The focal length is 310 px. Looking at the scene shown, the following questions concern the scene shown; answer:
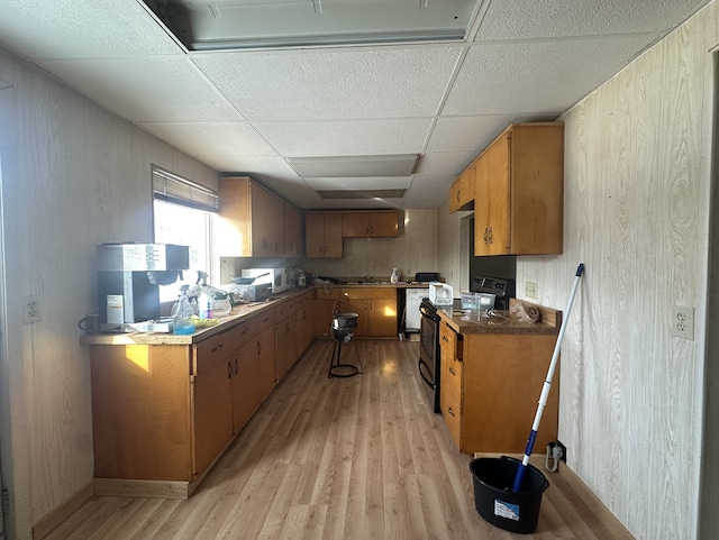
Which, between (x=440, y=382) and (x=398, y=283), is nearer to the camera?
(x=440, y=382)

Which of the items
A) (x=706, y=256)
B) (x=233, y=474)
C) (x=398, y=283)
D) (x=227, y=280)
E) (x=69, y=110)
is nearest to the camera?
(x=706, y=256)

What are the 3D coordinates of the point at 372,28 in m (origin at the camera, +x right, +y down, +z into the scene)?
(0.05, -0.96, 1.23)

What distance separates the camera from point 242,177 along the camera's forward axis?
10.2ft

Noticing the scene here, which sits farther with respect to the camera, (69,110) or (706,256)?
(69,110)

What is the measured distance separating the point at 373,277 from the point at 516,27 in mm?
4641

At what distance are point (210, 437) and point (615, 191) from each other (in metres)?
2.61

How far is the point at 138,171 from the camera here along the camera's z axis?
2080 millimetres

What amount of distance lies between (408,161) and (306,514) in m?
2.59

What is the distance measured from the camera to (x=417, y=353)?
14.1 ft

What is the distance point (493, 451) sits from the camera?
1987 mm

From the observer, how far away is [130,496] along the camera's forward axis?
173 centimetres

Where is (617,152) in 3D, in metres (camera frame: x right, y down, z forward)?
(1.24, -0.57, 1.48)

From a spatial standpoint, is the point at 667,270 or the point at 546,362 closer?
the point at 667,270

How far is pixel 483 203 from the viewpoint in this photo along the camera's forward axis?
2.32 meters

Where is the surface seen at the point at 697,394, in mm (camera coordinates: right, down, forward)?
(1209, 447, 1104)

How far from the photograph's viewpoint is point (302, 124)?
2.01 meters

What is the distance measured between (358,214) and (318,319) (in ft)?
6.31

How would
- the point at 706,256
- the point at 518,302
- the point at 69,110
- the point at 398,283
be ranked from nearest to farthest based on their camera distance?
1. the point at 706,256
2. the point at 69,110
3. the point at 518,302
4. the point at 398,283

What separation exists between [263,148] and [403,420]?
8.09 feet

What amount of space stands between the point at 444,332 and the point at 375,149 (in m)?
1.55

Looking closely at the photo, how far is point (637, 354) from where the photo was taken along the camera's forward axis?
137cm

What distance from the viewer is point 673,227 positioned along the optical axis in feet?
3.94
